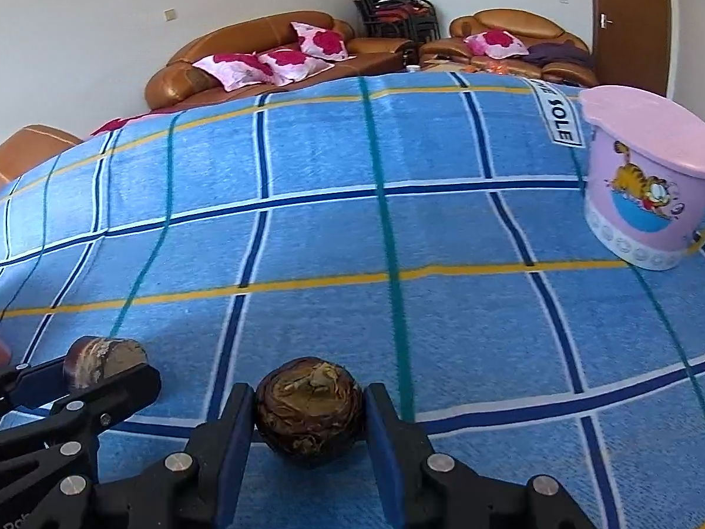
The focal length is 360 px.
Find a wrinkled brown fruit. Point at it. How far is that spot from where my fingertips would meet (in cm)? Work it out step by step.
Where the fingertips would meet: pixel (308, 399), depth: about 12.9 cm
Wrinkled brown fruit: pixel (309, 405), depth: about 10.8 cm
Forward = object depth - fingertip depth = 10.8 - 12.9 = -2.1 cm
Right of the fingertips: about 0.0 cm
Down from the fingertips: about -0.4 cm
Total distance = sqrt(forward^2 + right^2 + down^2) = sqrt((-2.1)^2 + 0.0^2 + (-0.4)^2) = 2.1 cm
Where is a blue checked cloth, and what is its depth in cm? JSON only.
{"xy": [554, 368], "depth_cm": 12.4}
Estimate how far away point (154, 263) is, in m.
0.227
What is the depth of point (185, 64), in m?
1.886
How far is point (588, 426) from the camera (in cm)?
10.3
